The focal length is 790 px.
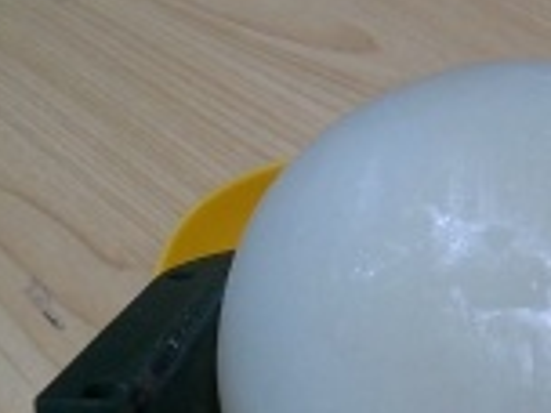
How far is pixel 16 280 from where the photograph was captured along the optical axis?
0.731 feet

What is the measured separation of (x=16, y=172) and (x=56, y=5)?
2.72 inches

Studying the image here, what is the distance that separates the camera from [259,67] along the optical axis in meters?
0.25

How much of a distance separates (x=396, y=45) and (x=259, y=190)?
0.368 ft

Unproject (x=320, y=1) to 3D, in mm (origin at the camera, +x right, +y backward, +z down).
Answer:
(16, -255, -64)

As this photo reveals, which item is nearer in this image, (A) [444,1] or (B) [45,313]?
(B) [45,313]

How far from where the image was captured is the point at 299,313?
75 mm

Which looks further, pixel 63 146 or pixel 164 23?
pixel 164 23

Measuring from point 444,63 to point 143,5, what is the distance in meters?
0.10

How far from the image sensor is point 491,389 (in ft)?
0.21

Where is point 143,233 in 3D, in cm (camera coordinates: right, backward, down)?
(-3.3, -22.0, 0.8)

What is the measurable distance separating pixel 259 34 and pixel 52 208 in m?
0.08

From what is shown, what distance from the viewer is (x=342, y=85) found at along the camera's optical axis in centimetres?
23.2

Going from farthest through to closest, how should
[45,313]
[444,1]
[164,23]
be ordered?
1. [164,23]
2. [444,1]
3. [45,313]

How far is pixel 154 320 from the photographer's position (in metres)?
0.08

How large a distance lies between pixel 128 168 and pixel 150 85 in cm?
3.1

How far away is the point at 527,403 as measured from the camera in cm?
6.4

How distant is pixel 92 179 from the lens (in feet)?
0.78

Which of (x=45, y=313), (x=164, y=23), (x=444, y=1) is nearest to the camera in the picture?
(x=45, y=313)

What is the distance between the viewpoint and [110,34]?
271 millimetres

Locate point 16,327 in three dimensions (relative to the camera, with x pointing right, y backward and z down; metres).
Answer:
(-0.063, -0.214, 0.031)
